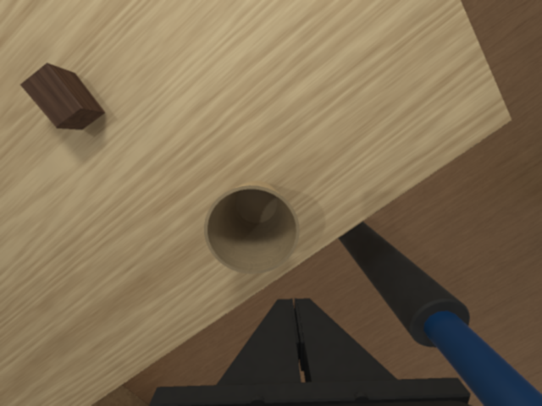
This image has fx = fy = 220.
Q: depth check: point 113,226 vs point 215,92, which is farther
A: Point 113,226
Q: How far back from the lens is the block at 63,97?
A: Approx. 0.218 m
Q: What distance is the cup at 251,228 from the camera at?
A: Approx. 0.276 m
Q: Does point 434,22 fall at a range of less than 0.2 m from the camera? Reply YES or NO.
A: NO
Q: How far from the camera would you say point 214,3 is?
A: Approx. 0.228 m
